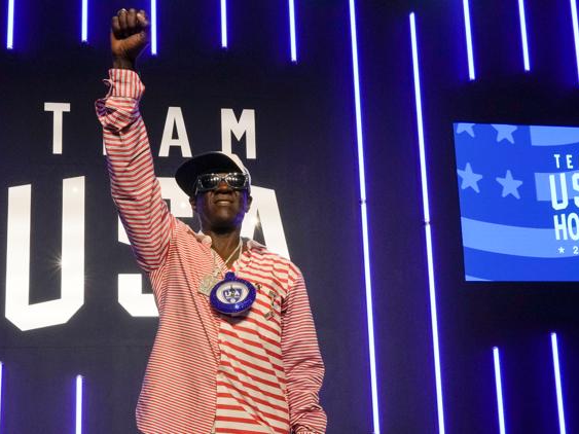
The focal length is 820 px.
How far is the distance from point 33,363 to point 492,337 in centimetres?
221

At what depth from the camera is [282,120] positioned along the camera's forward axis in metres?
4.14

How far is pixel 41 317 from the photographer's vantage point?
372cm

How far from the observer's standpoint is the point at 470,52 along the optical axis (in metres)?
4.44

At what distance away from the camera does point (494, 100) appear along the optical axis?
442 cm

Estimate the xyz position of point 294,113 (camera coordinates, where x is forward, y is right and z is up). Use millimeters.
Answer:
(4160, 26, 522)

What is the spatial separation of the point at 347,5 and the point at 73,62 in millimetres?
1449

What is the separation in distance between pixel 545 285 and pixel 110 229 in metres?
2.20

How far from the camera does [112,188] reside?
72.8 inches

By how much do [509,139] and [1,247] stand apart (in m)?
2.62

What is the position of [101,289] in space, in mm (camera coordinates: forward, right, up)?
(3791, -867, -334)

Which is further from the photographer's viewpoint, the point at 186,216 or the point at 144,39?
the point at 186,216

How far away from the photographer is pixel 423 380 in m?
3.98

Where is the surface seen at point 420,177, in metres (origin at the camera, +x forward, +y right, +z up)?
(4.22, 0.67, 0.20)

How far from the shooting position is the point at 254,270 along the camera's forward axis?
6.62ft

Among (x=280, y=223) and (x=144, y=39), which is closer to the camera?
(x=144, y=39)

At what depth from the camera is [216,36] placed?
4.19m

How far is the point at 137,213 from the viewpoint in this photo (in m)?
1.83

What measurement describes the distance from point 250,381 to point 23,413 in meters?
2.15

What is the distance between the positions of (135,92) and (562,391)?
307 centimetres
